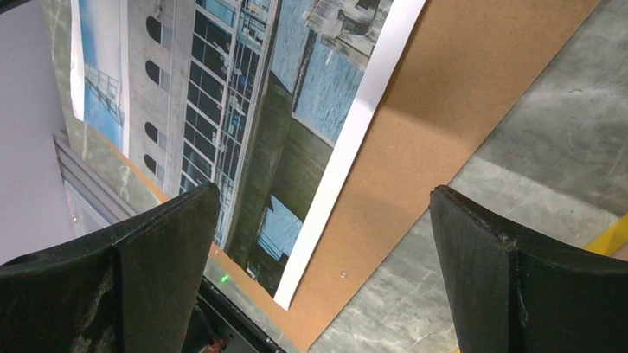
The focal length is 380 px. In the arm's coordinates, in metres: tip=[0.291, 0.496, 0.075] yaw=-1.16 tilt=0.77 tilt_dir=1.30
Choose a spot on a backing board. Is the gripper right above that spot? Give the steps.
Backing board: at (484, 50)
Going straight down, the gripper lands at: (391, 147)
Error right in the image ≈ 0.039 m
Error up in the image ≈ 0.051 m
Image right, in the arm's axes = (cos(yaw), sin(yaw)) = (cos(-1.16), sin(-1.16)) = (0.399, -0.917)
Image up, in the arm's axes = (-sin(yaw), cos(yaw)) = (0.917, 0.399)
Move = error right * image right + error up * image up = 0.039 * (0.399, -0.917) + 0.051 * (0.917, 0.399) = (0.062, -0.015) m
New position = tip + move = (0.291, 0.496) + (0.062, -0.015) = (0.353, 0.481) m
Distance to move = sqrt(0.062^2 + (-0.015)^2) = 0.064 m
Lined up (within 0.02 m)? 0.064 >= 0.02, so no
